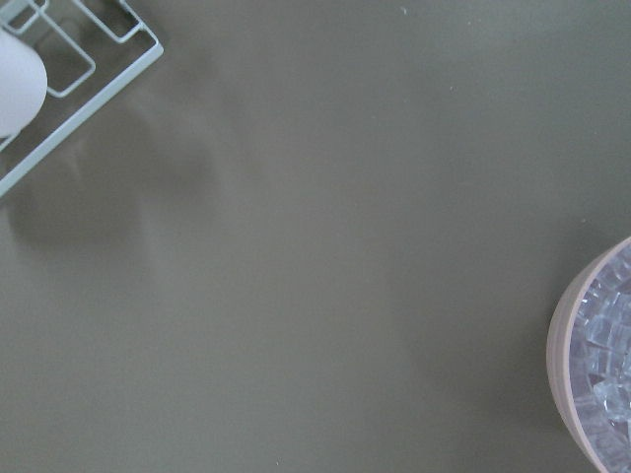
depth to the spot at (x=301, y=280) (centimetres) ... 39.3
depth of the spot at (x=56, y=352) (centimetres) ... 39.0
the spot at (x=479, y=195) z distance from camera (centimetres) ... 39.8
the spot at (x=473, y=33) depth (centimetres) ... 41.7
